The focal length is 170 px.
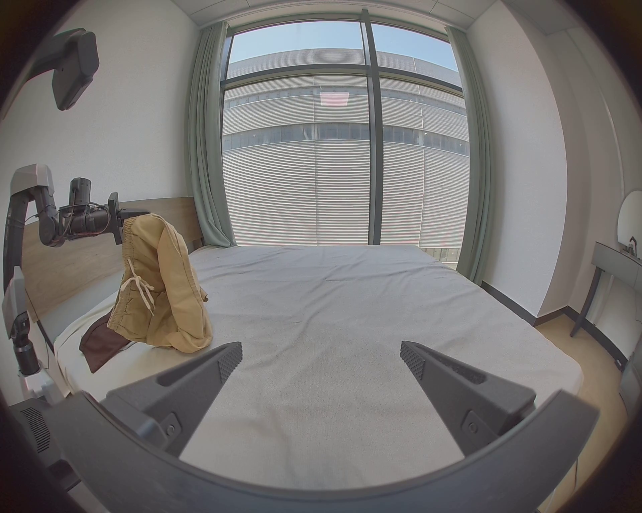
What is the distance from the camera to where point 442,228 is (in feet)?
4.715

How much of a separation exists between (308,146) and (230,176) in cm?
76.7

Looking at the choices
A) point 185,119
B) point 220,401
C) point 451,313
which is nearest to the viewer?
point 220,401

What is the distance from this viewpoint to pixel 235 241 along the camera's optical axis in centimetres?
154.1

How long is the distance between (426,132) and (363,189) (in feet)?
2.684

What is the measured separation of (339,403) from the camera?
273 mm

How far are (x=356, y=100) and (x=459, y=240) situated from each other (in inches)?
65.79

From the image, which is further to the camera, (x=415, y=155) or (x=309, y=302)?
(x=415, y=155)

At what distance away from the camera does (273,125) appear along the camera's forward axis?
129.7 cm

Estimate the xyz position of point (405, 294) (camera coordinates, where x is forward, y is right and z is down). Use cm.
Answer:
(66.2, 34.9, 15.7)

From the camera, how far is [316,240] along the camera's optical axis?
1.599 m

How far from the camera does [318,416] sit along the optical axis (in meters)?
0.250

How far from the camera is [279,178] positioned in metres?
1.436

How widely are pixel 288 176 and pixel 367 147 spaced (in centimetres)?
76.3

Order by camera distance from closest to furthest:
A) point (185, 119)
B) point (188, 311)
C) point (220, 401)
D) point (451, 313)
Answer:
point (220, 401)
point (188, 311)
point (451, 313)
point (185, 119)

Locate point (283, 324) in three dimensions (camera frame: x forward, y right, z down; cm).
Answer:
(51.5, -11.4, 21.1)

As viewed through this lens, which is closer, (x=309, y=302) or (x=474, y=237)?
(x=309, y=302)

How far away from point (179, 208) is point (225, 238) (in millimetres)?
484

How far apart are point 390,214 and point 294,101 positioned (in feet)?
4.446

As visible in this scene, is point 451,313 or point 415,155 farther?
point 415,155

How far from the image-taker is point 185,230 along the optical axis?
124.9cm

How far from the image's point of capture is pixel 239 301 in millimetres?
634

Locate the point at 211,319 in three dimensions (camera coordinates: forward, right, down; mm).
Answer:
(518, -373, 215)
